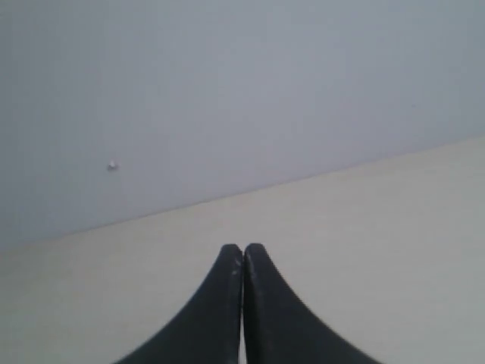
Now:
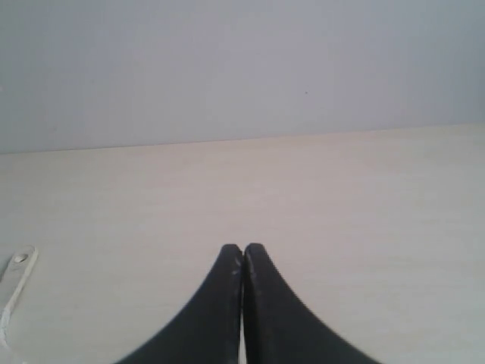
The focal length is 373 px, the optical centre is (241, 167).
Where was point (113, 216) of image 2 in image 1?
hidden
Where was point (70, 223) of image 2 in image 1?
hidden
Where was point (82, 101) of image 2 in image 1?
[196, 163]
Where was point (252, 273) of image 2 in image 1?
on the gripper
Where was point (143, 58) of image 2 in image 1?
[244, 113]
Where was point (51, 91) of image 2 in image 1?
[169, 159]
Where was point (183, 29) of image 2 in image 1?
[278, 78]
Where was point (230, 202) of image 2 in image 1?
[361, 252]
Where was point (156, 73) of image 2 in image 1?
[258, 124]
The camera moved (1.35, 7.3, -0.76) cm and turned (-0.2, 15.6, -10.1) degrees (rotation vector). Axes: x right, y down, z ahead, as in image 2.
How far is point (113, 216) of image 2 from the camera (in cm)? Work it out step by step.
Match in image 1: hidden, so can't triangulate
Depth by eye ≈ 50.2 cm
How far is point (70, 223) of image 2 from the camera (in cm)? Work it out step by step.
Match in image 1: hidden, so can't triangulate
Depth by eye ≈ 49.4 cm
